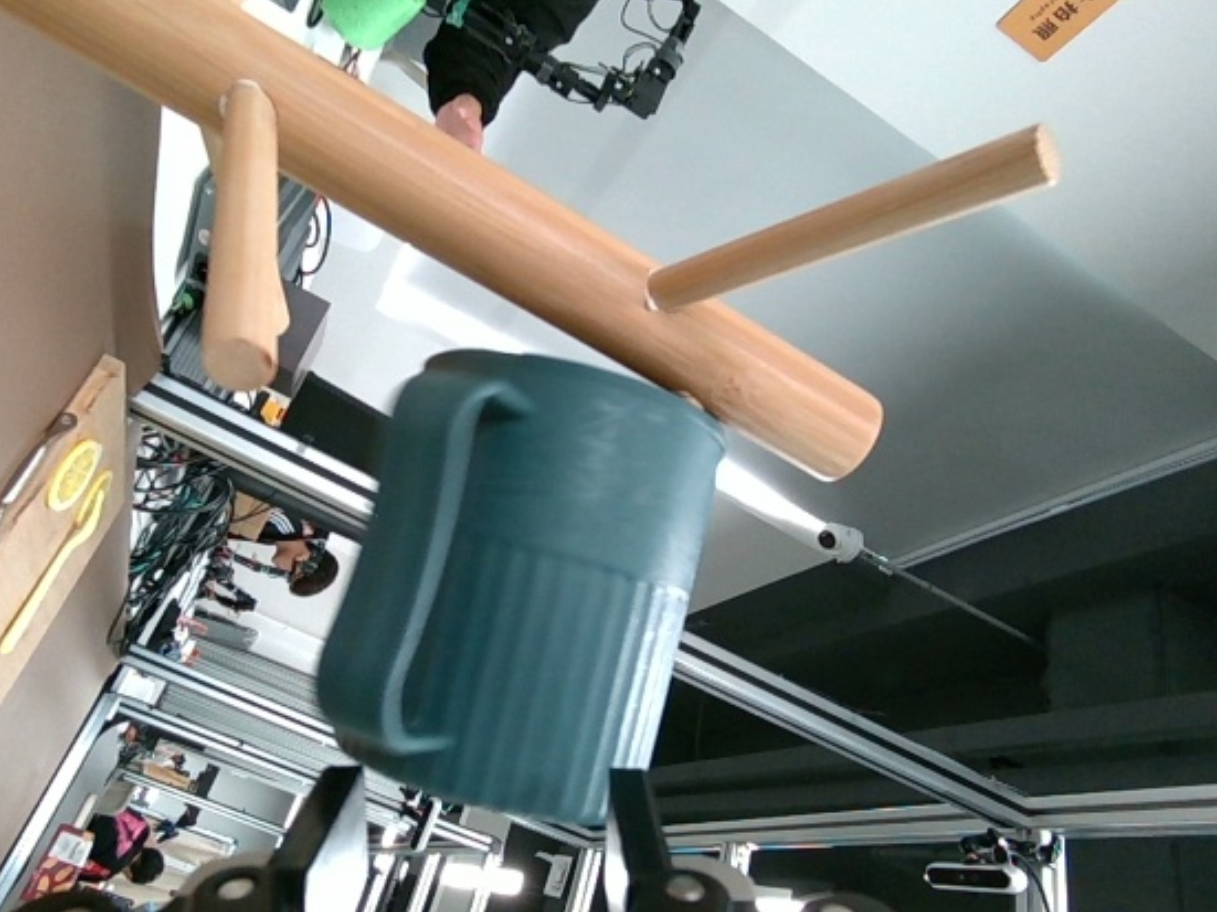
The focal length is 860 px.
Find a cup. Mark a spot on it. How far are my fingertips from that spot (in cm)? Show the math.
Where the fingertips would meet: at (487, 810), depth: about 16.4 cm
Cup: at (524, 588), depth: about 16.4 cm
Ahead = object depth - fingertip depth = 16.4 - 16.4 = 0.0 cm
Right of the fingertips: about 0.7 cm
Down from the fingertips: about -4.3 cm
Total distance = sqrt(ahead^2 + right^2 + down^2) = sqrt(0.0^2 + 0.7^2 + (-4.3)^2) = 4.4 cm
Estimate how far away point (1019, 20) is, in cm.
203.9
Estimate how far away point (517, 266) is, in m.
0.187
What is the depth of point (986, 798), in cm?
110.5
